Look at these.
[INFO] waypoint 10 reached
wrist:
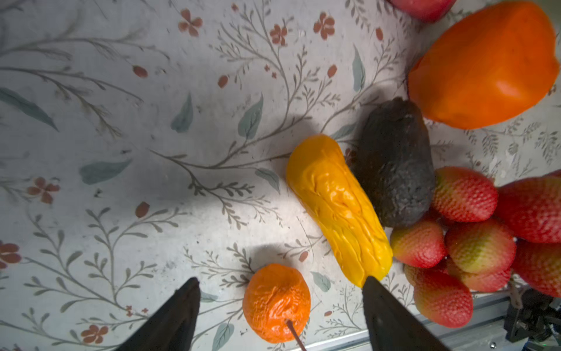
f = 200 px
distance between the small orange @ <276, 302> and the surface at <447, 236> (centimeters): 13.5
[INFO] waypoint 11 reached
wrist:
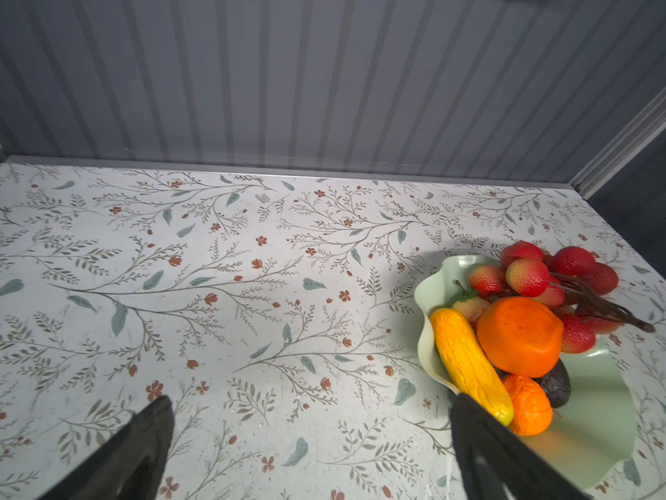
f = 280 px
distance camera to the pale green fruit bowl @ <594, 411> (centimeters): 31.0
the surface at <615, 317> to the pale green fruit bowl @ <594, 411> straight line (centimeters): 9.4
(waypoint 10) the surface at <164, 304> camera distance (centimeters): 7.5
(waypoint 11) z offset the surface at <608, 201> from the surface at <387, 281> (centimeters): 28.8
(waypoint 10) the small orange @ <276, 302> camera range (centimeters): 13.8
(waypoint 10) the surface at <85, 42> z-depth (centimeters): 11.4
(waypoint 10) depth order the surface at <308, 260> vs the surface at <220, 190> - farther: surface at <308, 260>
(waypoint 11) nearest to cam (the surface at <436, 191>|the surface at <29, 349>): surface at <29, 349>
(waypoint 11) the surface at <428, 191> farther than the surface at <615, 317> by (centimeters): 26.7
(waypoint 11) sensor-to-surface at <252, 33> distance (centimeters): 38.4
